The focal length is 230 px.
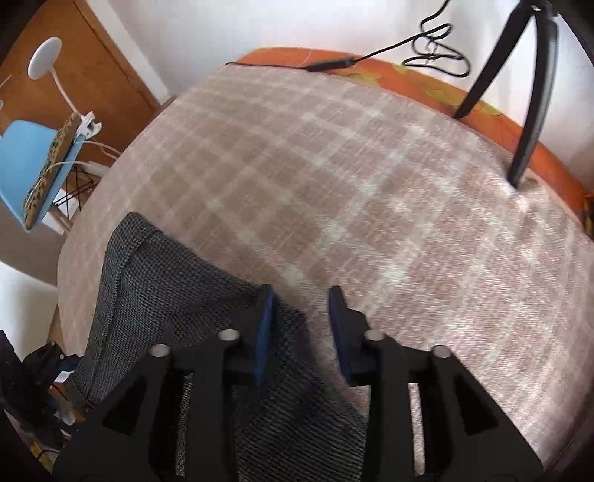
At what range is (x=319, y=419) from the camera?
3.28 inches

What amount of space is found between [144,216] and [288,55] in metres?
0.338

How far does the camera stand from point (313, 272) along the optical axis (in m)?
0.137

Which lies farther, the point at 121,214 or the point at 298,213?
the point at 121,214

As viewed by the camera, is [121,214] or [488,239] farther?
[121,214]

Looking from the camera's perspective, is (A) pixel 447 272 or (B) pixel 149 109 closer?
(A) pixel 447 272

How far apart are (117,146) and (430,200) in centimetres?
159.5

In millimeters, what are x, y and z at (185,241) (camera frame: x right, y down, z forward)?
(-93, 5, 173)

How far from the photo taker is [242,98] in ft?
0.817

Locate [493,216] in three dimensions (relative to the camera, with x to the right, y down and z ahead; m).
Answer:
(0.141, -0.014, 0.119)

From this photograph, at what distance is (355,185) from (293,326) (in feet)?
0.336

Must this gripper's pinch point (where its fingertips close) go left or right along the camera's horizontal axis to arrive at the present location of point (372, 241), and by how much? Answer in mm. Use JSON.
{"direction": "right", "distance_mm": 45}

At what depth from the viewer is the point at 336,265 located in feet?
0.446

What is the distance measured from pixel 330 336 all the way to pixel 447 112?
0.753 ft

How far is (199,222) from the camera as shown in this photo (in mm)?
177

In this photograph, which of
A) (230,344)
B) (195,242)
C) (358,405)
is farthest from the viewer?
(195,242)

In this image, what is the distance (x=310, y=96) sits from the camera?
21.4 cm

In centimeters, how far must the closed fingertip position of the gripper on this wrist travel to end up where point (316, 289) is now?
1.2

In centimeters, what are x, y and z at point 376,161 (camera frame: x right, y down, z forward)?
(6.0, -5.6, 15.9)

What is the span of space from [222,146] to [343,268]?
172mm

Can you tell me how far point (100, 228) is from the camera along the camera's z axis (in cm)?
23.1

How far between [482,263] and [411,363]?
9.6 cm

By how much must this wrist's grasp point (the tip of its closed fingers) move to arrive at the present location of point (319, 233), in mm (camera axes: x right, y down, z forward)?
(13, -38, 18)

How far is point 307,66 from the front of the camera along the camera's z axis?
257mm

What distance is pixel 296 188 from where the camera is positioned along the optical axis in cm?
16.6

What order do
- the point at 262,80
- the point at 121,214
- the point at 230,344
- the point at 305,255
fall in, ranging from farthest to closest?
the point at 262,80 → the point at 121,214 → the point at 305,255 → the point at 230,344

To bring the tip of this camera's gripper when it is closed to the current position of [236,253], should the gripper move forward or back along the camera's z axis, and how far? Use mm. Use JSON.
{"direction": "forward", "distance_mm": 27}
